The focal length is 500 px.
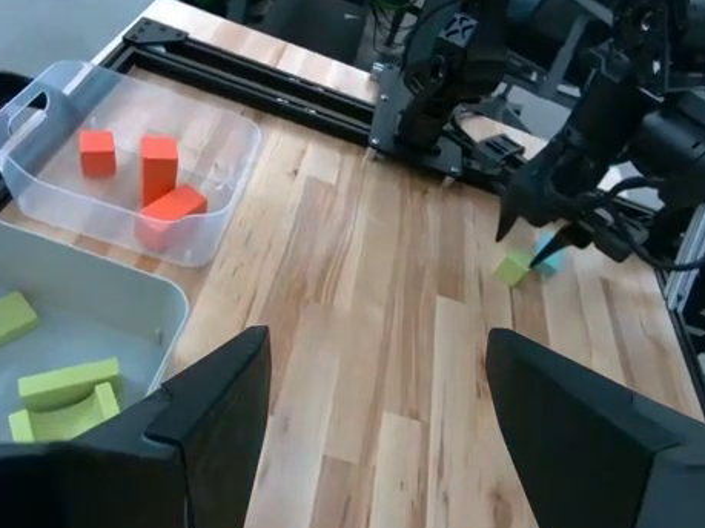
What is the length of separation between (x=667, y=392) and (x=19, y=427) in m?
0.592

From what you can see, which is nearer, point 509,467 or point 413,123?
point 509,467

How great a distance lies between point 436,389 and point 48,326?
321 mm

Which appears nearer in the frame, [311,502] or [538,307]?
[311,502]

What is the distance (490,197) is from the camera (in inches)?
25.75

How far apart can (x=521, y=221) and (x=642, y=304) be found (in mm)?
177

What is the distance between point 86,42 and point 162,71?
1632 millimetres

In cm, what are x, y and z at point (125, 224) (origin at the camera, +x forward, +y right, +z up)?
(41.1, -18.9, 3.3)

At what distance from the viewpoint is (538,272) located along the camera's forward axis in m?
0.590

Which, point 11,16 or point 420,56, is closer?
point 420,56

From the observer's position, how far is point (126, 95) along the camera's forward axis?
20.22 inches

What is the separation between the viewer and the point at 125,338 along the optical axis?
0.381 meters

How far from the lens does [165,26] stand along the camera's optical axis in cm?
63.6

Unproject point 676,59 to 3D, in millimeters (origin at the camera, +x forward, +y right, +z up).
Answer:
(412, 269, 170)

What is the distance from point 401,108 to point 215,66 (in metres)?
0.247

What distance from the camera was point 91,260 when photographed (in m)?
0.338

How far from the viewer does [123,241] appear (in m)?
0.428

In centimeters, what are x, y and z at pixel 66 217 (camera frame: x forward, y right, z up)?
(41.7, -24.2, 4.0)

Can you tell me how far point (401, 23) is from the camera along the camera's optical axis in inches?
104.04

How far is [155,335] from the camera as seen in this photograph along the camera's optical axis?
38.0 cm

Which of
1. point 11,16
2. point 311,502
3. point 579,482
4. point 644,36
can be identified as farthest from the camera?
point 11,16

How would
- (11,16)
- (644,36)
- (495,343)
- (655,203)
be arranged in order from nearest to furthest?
(495,343) → (644,36) → (655,203) → (11,16)

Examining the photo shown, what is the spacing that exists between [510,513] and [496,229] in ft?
1.086
